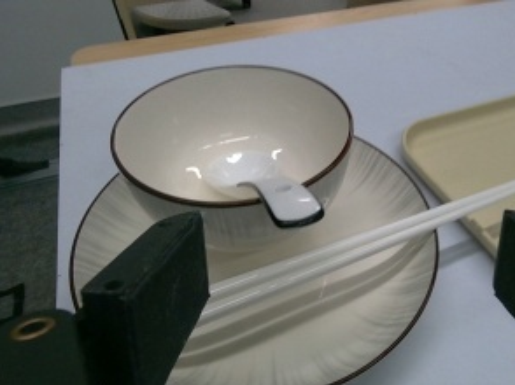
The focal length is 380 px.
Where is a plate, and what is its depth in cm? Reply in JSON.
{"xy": [296, 343], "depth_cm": 17.8}
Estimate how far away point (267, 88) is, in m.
0.22
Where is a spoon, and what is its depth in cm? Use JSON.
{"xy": [246, 170], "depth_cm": 22.6}
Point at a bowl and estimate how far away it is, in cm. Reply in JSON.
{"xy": [225, 112], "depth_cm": 22.3}
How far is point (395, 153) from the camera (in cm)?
28.4
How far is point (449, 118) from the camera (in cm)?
30.3
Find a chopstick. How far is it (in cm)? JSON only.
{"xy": [288, 273], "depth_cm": 19.1}
